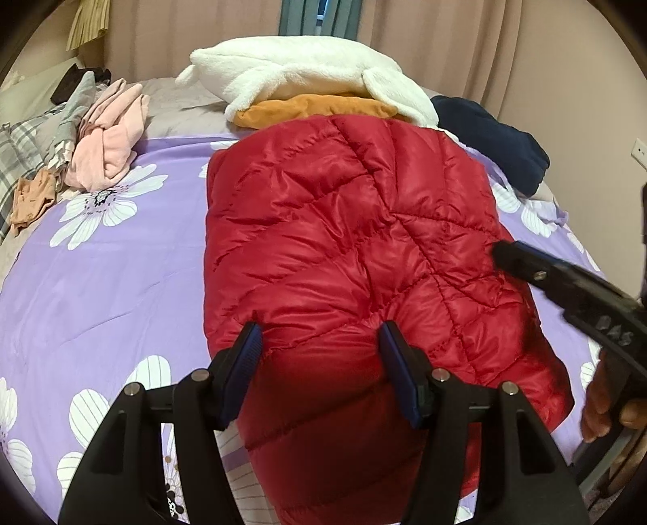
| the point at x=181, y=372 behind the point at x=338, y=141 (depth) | 3.3 centimeters. |
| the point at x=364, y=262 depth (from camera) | 11.9 centimeters. |
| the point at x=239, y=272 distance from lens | 12.1 centimeters. |
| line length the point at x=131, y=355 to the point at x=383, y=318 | 21.0 centimeters. |
